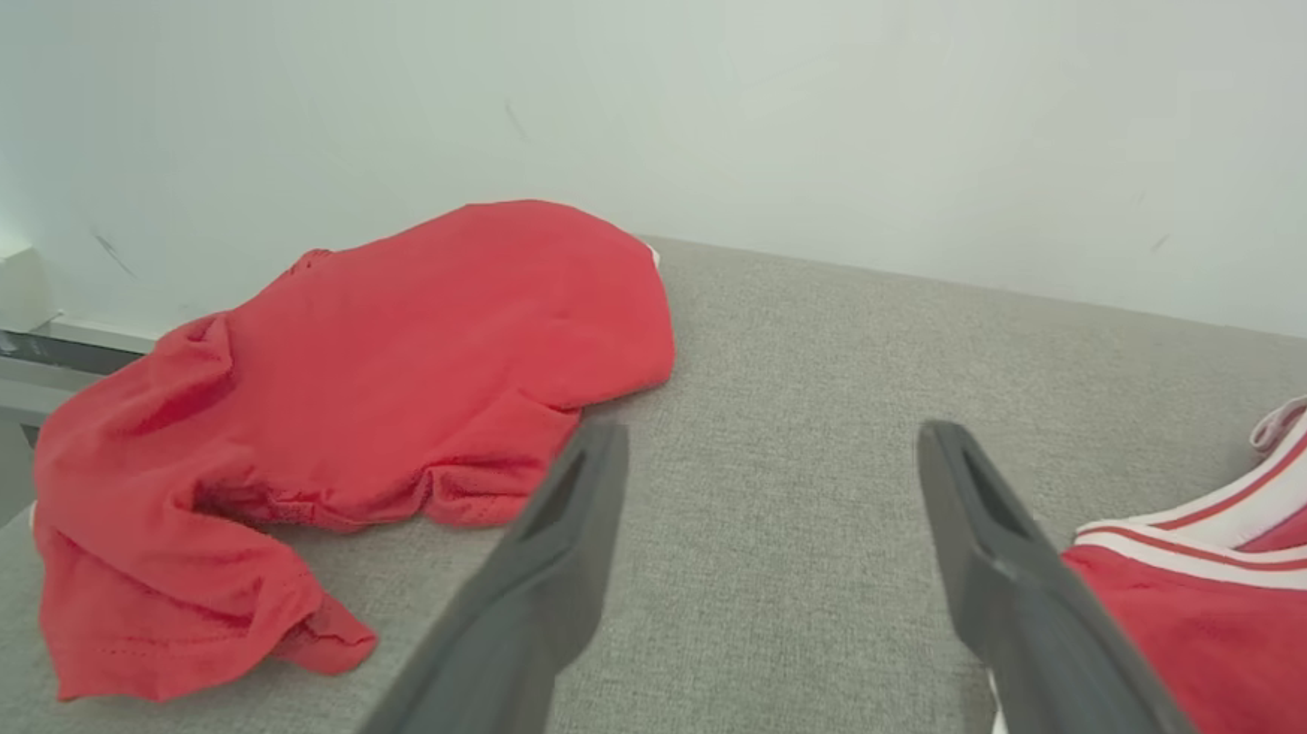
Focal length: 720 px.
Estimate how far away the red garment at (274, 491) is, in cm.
27.2
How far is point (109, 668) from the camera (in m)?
0.182
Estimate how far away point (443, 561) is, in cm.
23.6
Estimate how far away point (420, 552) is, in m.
0.238
